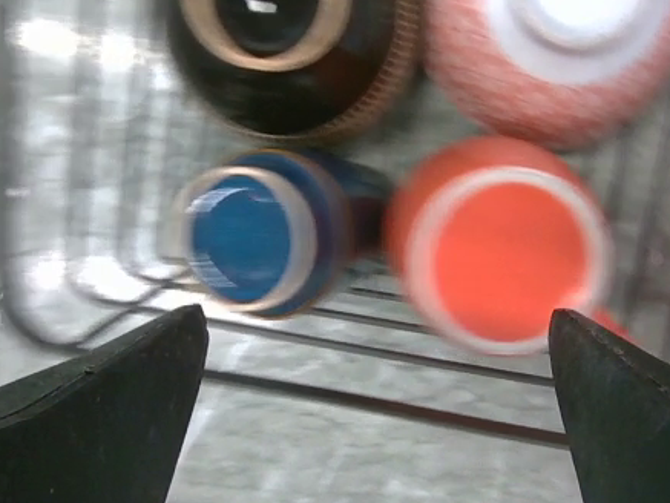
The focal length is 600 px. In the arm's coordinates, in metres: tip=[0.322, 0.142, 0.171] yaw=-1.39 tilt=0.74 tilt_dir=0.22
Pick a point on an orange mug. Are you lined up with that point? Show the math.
Orange mug: at (502, 243)
Going straight down, the gripper lands at: (400, 239)
Error right in the picture: about 0.035 m
Error up in the picture: about 0.015 m
Picture right, in the arm's axes = (cos(yaw), sin(yaw)) = (cos(-1.39), sin(-1.39)) = (0.180, -0.984)
Picture up, in the arm's axes = (-sin(yaw), cos(yaw)) = (0.984, 0.180)
Move = error right * picture right + error up * picture up = 0.035 * (0.180, -0.984) + 0.015 * (0.984, 0.180) = (0.021, -0.032) m
Target = tip + move = (0.322, 0.142) + (0.021, -0.032) = (0.343, 0.110) m
Distance to move = sqrt(0.021^2 + (-0.032)^2) = 0.038 m
Lined up (within 0.02 m)? 0.038 >= 0.02, so no
